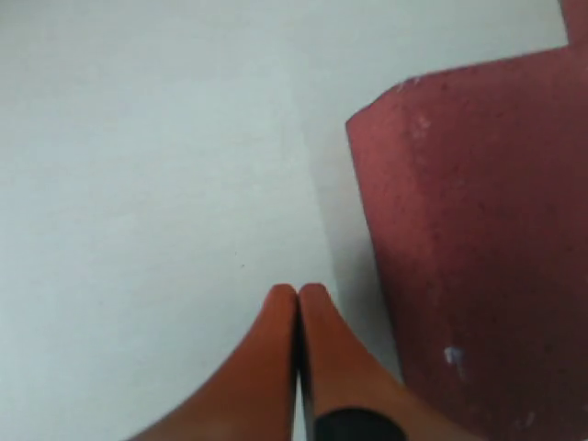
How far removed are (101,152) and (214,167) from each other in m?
0.04

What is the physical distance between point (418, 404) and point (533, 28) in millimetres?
195

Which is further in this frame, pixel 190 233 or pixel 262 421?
pixel 190 233

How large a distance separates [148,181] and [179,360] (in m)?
0.07

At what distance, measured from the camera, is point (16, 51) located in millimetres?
157

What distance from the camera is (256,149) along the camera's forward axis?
17.3 cm

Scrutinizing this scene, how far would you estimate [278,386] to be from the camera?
72mm

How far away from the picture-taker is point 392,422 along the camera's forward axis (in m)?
0.06

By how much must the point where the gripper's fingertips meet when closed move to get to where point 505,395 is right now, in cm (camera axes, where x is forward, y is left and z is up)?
(0.7, -5.8, -2.2)

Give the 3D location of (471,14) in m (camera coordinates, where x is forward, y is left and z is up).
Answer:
(0.198, -0.077, 0.080)

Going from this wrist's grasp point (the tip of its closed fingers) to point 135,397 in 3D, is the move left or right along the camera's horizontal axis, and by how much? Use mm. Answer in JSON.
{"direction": "left", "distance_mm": 56}

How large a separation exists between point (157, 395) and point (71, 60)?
0.12 m

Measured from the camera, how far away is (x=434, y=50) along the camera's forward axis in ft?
0.63

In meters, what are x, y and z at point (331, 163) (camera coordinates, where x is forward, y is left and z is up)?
(0.179, -0.015, 0.014)

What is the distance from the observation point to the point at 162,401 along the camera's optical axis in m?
0.16

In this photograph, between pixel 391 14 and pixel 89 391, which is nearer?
pixel 89 391

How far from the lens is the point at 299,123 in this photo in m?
0.18

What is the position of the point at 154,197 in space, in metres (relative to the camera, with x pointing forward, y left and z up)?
(0.164, 0.050, 0.001)

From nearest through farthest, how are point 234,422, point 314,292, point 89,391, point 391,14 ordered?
point 234,422 < point 314,292 < point 89,391 < point 391,14

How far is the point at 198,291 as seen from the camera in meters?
0.17

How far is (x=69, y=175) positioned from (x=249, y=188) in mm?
62

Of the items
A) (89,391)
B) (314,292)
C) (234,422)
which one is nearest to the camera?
(234,422)

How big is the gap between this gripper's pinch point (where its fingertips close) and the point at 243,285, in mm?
53

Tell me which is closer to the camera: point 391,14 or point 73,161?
point 73,161

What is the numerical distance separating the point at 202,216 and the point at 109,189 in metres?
0.03

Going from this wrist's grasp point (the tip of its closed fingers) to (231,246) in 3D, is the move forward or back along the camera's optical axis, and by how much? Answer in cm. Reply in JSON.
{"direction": "forward", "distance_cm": 4.9}

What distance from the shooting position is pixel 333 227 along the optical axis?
17.8cm
